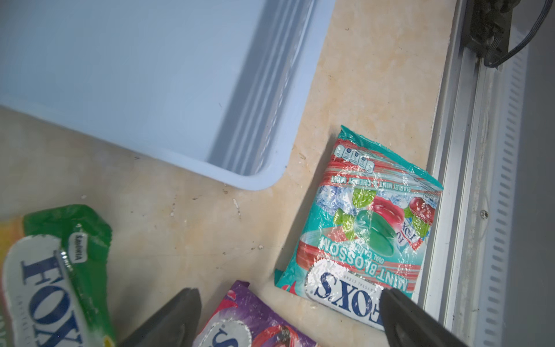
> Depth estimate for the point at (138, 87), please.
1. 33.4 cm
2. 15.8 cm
2. 15.8 cm
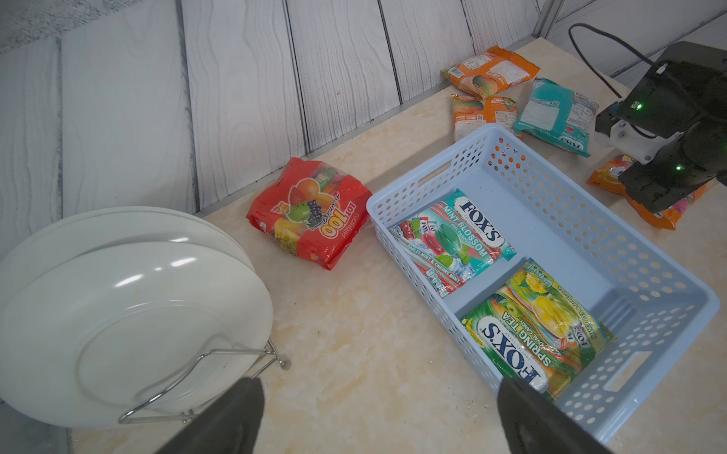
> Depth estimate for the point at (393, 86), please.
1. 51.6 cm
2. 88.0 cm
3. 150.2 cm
1. 51.6 cm
